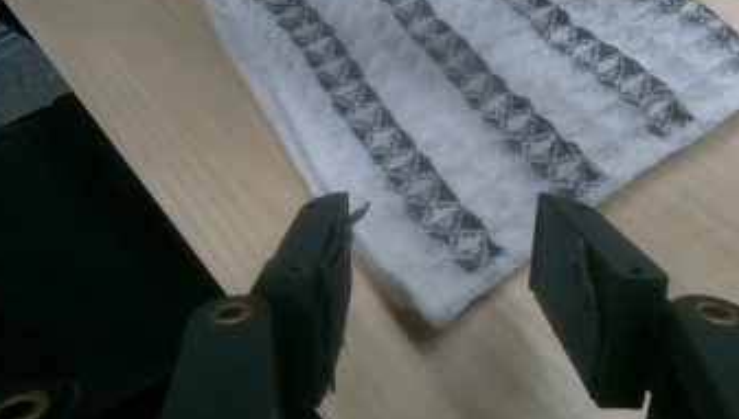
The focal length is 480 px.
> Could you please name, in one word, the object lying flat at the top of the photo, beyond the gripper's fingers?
Towel
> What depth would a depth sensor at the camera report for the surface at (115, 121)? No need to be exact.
16 cm
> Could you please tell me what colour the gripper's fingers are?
The gripper's fingers are black.
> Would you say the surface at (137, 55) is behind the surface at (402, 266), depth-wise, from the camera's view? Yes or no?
yes
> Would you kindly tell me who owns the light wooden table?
I'm sorry, but I can't tell from the photo who owns the table.
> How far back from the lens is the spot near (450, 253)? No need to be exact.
13 cm
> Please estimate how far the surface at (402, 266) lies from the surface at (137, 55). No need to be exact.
13 cm
